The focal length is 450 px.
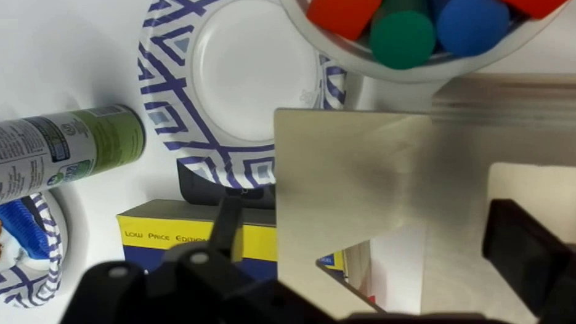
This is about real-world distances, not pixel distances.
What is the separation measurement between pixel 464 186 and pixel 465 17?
0.262ft

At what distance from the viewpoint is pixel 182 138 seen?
1.056 feet

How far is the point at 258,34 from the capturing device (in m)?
0.311

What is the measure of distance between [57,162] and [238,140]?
0.123 m

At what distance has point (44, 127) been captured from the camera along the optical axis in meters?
0.295

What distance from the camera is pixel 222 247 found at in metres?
0.124

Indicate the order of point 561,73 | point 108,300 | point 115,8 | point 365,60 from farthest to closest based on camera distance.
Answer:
point 115,8
point 561,73
point 365,60
point 108,300

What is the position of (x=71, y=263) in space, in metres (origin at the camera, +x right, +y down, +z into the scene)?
(-0.216, 0.101, 0.445)

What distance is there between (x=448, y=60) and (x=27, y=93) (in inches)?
14.71

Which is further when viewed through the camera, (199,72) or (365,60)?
(199,72)

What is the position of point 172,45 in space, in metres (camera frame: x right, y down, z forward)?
(-0.082, -0.083, 0.321)

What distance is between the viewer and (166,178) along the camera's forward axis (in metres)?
0.375

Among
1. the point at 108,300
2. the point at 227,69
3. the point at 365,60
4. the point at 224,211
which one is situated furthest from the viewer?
the point at 227,69

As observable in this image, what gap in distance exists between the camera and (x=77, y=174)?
317 mm

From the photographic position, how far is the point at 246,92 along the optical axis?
325mm

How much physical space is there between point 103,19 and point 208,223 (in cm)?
18.9

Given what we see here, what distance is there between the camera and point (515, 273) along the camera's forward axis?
14.0cm

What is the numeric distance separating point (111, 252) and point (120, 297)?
0.353 metres

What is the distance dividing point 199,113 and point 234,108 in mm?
27

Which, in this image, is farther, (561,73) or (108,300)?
(561,73)

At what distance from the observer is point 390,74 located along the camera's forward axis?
0.229m

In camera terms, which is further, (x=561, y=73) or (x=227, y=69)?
(x=227, y=69)

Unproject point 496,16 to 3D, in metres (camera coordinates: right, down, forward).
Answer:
(0.087, -0.061, 0.192)
